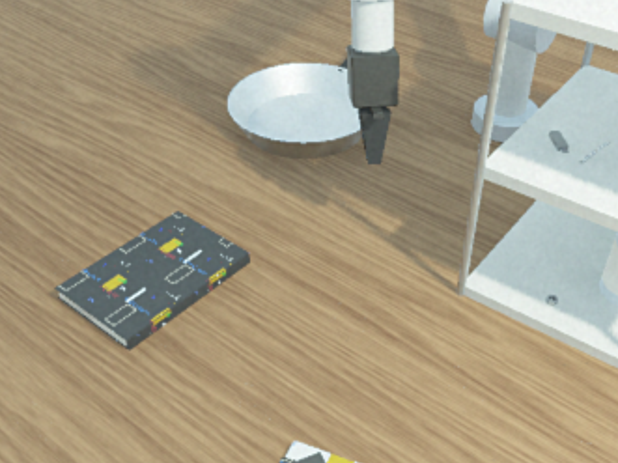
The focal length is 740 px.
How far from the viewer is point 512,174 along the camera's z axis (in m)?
0.776

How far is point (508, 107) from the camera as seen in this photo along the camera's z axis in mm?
1148

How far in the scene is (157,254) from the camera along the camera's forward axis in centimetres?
95.6

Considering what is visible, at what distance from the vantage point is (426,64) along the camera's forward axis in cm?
136.8

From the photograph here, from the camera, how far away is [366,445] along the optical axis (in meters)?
0.745

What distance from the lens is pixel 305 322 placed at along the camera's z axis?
2.894ft

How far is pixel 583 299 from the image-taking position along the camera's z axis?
2.875 ft

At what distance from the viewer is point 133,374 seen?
82.8 centimetres

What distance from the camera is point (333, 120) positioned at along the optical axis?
122.0cm
